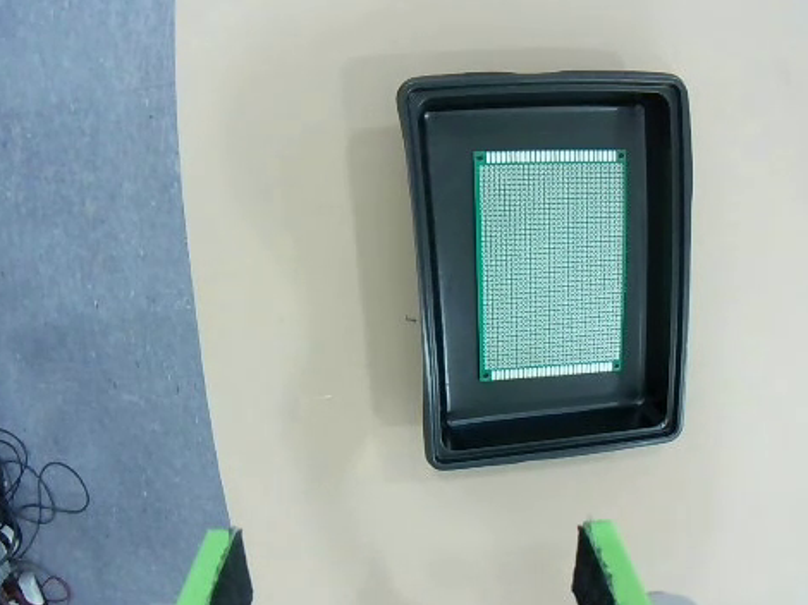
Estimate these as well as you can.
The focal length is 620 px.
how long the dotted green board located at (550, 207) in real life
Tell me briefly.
Roughly 0.119 m at its longest.
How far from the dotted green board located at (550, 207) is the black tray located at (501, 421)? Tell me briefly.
Looks like 0.117 m.
